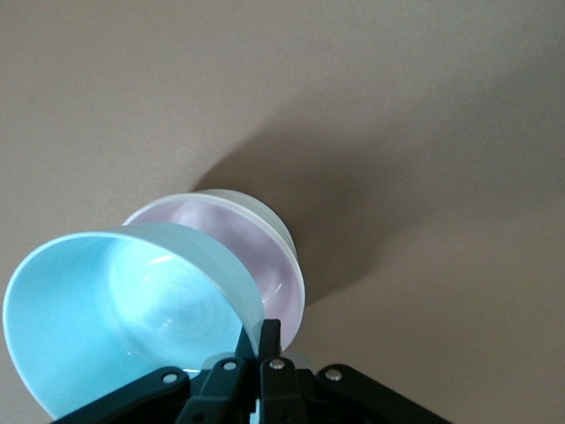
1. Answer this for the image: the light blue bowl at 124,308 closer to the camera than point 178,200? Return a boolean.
True
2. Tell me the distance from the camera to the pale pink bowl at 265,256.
That's 22.4 cm.
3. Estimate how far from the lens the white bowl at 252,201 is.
Close to 22.2 cm.
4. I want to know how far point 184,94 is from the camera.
Somewhere near 20.9 cm.
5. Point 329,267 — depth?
Approximately 23.3 cm.
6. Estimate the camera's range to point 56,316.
It's 15.6 cm away.
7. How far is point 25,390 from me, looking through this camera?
Maybe 31.6 cm.
